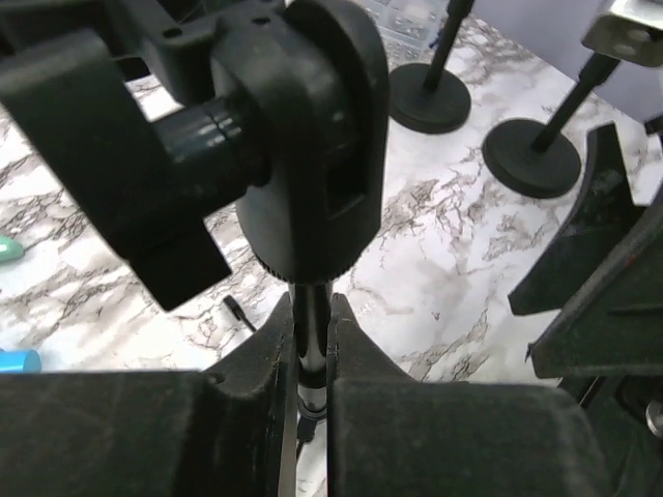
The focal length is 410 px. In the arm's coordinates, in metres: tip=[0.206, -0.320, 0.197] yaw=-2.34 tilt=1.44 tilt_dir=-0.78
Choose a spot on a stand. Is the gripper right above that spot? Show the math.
Stand: pixel (431, 100)
Spot straight below the gripper: (316, 304)
Gap right in the image ≈ 0.138 m
Gap up in the image ≈ 0.335 m
Image right, in the arm's axes = (cos(yaw), sin(yaw)) = (cos(-2.34), sin(-2.34)) = (-0.696, -0.718)
Image up, in the arm's axes = (-sin(yaw), cos(yaw)) = (0.718, -0.696)
Move = gap right * image right + gap up * image up = 0.138 * (-0.696, -0.718) + 0.335 * (0.718, -0.696) = (0.144, -0.332) m
New position = tip + move = (0.206, -0.320) + (0.144, -0.332) = (0.350, -0.652) m
Length of the move = sqrt(0.144^2 + (-0.332)^2) = 0.362 m
Lined up (within 0.02 m)? 0.362 >= 0.02, so no
